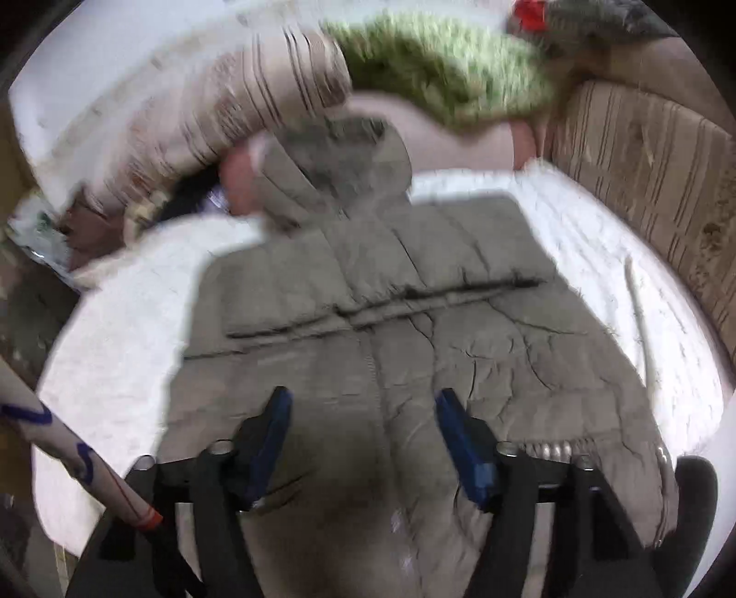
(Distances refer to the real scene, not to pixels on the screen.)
The distance from the spot at x=445, y=501 to the spot at x=346, y=508 is 6.8 centimeters.
The spot at x=129, y=286 and the spot at x=267, y=257 sit about 47.7 centimeters from each other.
Between the spot at x=346, y=508 and the spot at x=240, y=207, the one that lies farther from the camera is the spot at x=240, y=207.
